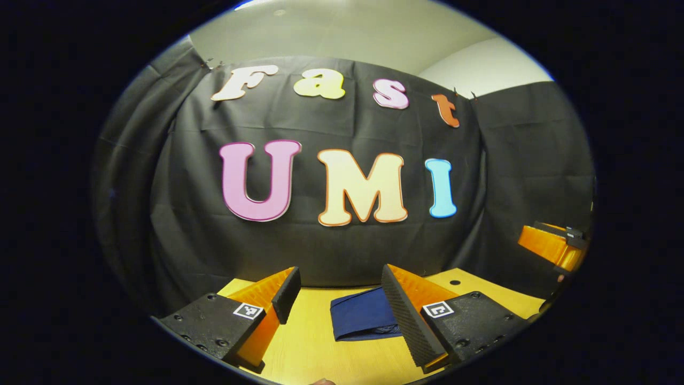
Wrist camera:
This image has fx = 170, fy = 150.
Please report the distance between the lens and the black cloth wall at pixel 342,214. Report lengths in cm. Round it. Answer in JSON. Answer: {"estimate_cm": 43}
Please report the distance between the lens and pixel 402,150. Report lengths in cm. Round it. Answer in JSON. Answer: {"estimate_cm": 46}
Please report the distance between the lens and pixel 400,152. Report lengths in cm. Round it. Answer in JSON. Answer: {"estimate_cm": 46}
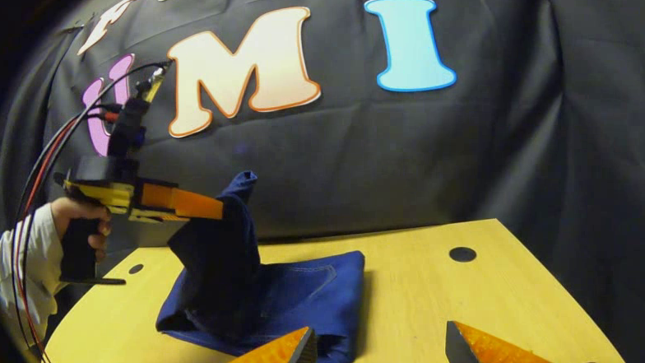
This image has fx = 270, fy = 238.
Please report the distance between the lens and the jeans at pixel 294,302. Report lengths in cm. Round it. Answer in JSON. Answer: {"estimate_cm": 35}
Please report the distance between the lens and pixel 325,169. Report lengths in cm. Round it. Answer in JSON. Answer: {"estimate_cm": 56}
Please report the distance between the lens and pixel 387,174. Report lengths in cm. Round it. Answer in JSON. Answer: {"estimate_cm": 55}
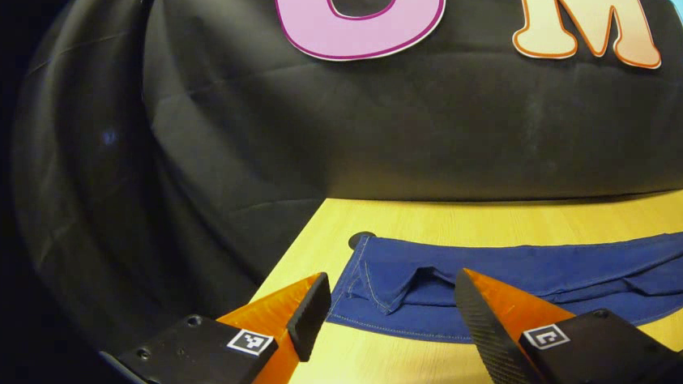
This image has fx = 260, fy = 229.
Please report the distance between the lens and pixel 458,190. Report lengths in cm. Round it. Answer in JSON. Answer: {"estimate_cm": 45}
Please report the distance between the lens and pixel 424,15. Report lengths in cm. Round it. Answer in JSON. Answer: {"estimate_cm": 25}
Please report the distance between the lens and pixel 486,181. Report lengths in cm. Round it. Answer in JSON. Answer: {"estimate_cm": 41}
